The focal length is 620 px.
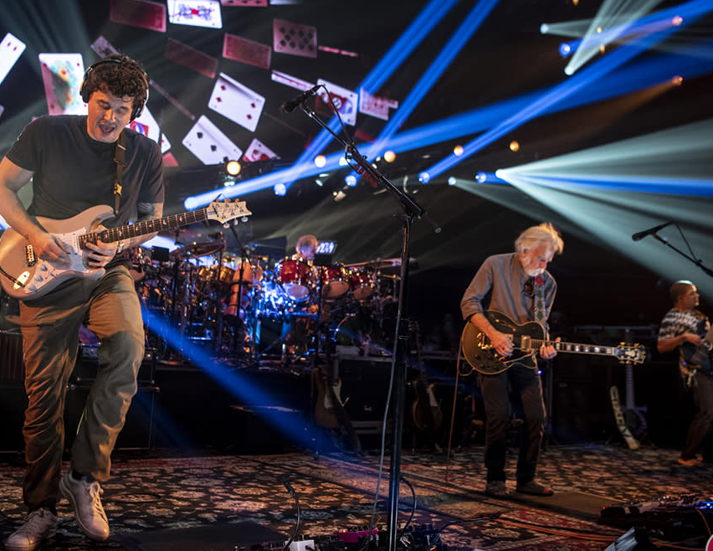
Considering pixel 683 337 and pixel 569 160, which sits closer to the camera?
pixel 683 337

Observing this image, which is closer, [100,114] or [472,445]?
[100,114]

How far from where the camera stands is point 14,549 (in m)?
2.58

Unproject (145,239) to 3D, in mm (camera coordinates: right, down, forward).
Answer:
(-987, -166, 2911)

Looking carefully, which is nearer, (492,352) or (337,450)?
(492,352)

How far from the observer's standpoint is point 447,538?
3.25 metres

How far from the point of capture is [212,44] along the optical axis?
32.2 feet

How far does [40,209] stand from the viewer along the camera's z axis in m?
2.77

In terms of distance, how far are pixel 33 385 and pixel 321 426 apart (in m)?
4.19

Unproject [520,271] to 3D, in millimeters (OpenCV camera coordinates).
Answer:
(1228, -28, 4656)

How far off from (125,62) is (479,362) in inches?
121

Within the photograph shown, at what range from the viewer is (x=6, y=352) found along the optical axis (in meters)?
5.18

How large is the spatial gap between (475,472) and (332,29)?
7.97m

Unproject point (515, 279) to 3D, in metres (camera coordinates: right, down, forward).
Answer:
(1.19, 0.03, 4.64)

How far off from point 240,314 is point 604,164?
22.2 feet

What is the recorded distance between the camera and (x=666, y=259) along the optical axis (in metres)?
11.1

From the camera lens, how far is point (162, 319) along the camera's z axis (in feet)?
24.7

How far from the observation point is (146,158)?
294cm

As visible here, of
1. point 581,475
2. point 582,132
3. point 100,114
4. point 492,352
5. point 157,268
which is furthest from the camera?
point 582,132

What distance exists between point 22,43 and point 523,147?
25.7 ft

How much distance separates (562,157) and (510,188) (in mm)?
1074

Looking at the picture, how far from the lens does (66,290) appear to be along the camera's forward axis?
9.01ft

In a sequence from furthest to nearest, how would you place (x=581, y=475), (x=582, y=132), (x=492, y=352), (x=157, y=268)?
(x=582, y=132) > (x=157, y=268) > (x=581, y=475) > (x=492, y=352)
